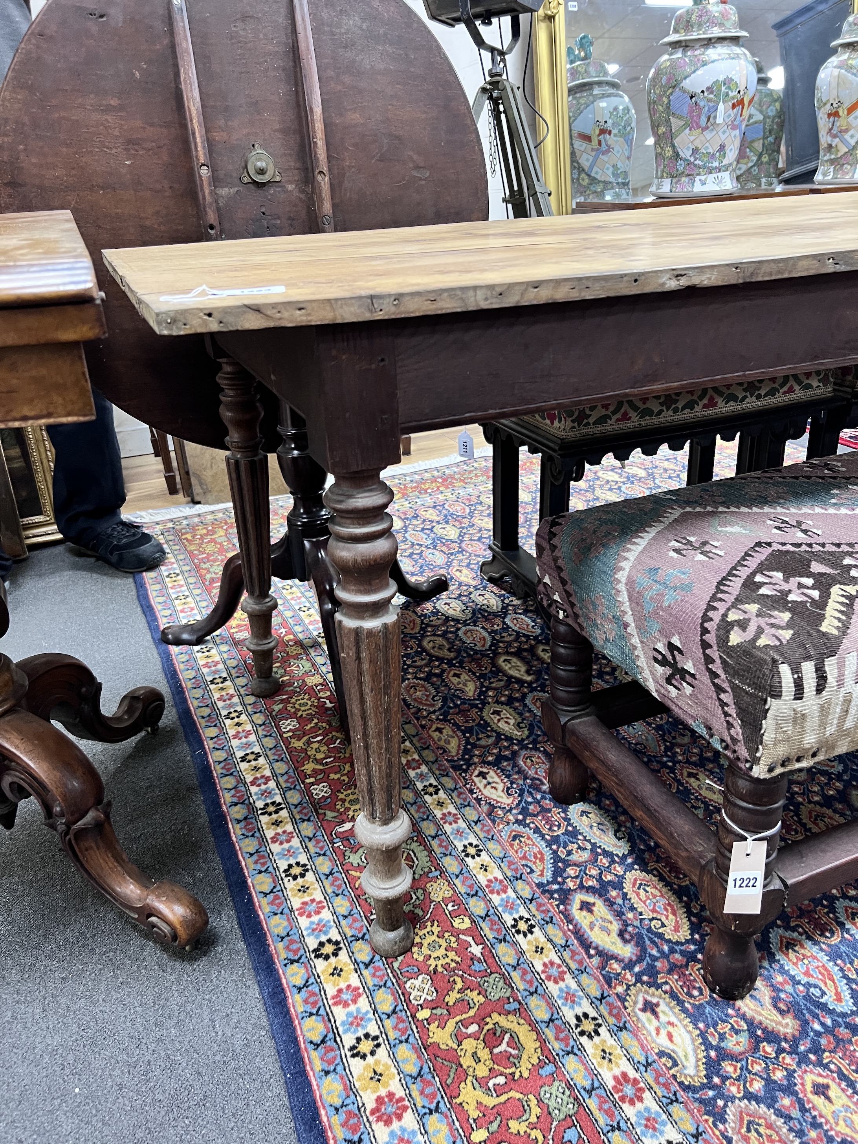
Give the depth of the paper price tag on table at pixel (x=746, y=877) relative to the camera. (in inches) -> About 46.5 in
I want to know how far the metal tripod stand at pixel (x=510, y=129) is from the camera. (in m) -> About 2.213 m
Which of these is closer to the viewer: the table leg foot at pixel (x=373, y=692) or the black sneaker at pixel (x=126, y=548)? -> The table leg foot
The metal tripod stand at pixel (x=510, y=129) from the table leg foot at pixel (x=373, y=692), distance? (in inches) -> About 58.5 in
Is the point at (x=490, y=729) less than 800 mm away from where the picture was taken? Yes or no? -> No
